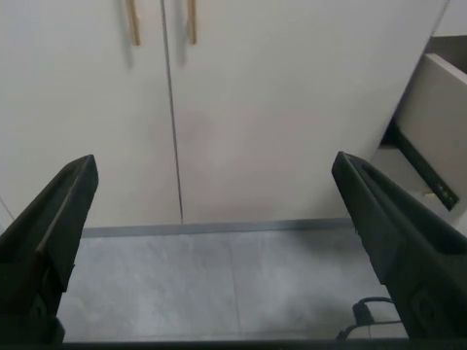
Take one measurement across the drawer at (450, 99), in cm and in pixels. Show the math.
True size ~ 23.5 cm
Edges: (450, 38), (450, 188)
Size in pixels = 188 - 38 = 150 px
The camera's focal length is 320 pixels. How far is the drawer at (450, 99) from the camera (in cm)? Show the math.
Depth = focal length * true size / size in pixels = 320 * 23.5 / 150 = 50.1 cm
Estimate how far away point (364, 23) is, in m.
0.46
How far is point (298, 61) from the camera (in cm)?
49.5
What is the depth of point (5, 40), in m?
0.45
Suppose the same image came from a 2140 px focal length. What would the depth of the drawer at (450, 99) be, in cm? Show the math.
Depth = focal length * true size / size in pixels = 2140 * 23.5 / 150 = 335.3 cm
